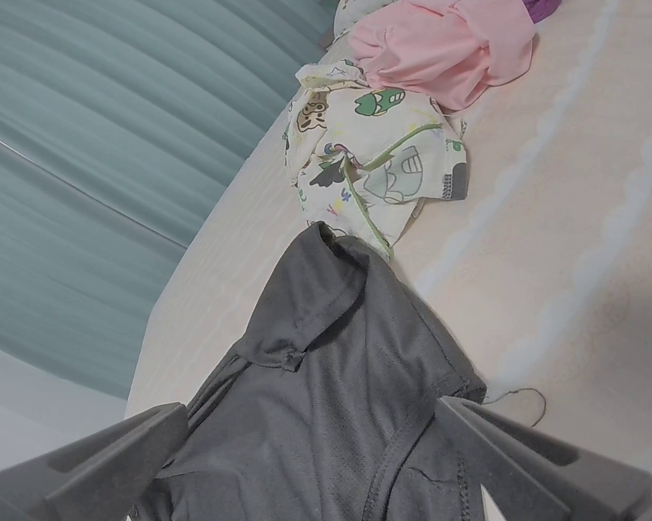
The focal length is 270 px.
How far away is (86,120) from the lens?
996 mm

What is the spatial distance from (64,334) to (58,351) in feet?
0.73

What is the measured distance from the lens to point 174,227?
1.44 metres

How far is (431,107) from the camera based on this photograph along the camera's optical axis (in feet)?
0.64

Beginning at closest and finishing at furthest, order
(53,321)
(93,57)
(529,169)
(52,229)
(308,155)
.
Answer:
(529,169)
(308,155)
(93,57)
(52,229)
(53,321)

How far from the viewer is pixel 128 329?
1.64 metres

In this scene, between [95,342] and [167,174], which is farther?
[95,342]

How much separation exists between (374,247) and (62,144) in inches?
67.22

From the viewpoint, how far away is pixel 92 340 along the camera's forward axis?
156.1 cm

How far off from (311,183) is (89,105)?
153.7 centimetres

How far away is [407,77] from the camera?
0.708 feet

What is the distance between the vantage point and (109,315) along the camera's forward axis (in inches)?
60.33

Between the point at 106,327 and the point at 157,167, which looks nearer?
the point at 157,167

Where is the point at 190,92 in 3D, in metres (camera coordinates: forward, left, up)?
(1.151, 0.664, 0.852)

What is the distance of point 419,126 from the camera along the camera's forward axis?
19.0 cm

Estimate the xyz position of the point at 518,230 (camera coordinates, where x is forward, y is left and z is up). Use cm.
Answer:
(14.6, -11.5, 1.8)

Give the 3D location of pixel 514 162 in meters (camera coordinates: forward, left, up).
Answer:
(0.166, -0.132, 0.068)

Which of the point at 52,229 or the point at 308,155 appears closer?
the point at 308,155

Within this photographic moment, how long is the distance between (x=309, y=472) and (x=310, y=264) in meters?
0.15

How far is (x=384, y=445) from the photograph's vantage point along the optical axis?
0.439 ft

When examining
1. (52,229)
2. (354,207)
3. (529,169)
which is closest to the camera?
(529,169)

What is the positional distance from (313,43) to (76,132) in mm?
1339

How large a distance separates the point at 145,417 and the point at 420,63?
292 mm
